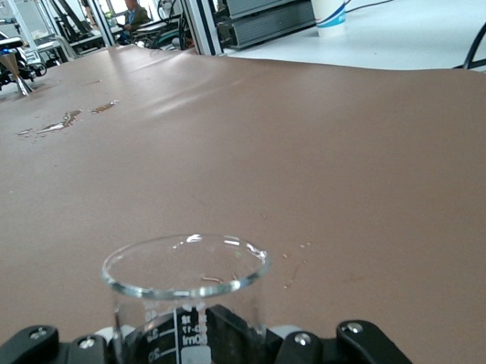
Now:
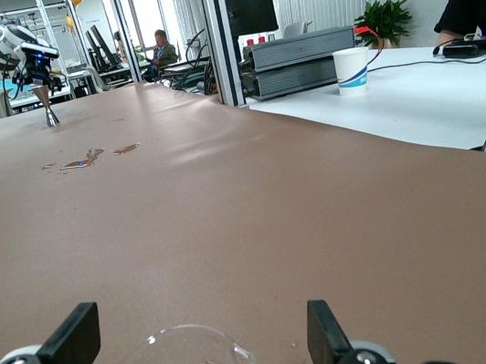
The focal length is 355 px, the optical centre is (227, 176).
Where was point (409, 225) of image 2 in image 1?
[394, 141]
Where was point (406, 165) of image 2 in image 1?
[388, 90]
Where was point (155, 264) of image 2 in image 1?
[142, 204]
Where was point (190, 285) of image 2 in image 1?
[179, 217]
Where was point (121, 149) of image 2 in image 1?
[99, 108]
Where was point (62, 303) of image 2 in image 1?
[51, 248]
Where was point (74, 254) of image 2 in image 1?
[59, 205]
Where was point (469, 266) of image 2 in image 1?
[453, 169]
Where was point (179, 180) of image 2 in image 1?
[160, 128]
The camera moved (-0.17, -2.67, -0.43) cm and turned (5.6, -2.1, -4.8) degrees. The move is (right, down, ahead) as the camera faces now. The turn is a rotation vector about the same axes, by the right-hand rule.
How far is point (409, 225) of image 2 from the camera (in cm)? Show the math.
Match in image 1: (394, 141)
Lens distortion: small
Corrected for the turn = (394, 141) rotated by (-5.6, 2.1, 4.8) degrees = (411, 190)
Shift in y = 190 - 225 = -35 px
Pixels from centre = 190 - 176 = 14 px
Depth = (focal length * move down - pixels from centre * move ahead) / shift = (355 * (-2.67) - 14 * (-0.43)) / (-35) = (-947.85 - (-6.02)) / (-35) = -941.83 / (-35) = 26.9 cm
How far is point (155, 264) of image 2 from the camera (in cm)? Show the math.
Match in image 1: (142, 204)
Lens distortion: small
Corrected for the turn = (142, 204) rotated by (-5.6, 2.1, 4.8) degrees = (151, 232)
Shift in y = 232 - 264 = -32 px
Pixels from centre = 232 - 176 = 56 px
Depth = (focal length * move down - pixels from centre * move ahead) / shift = (355 * (-2.67) - 56 * (-0.43)) / (-32) = (-947.85 - (-24.08)) / (-32) = -923.77 / (-32) = 28.9 cm
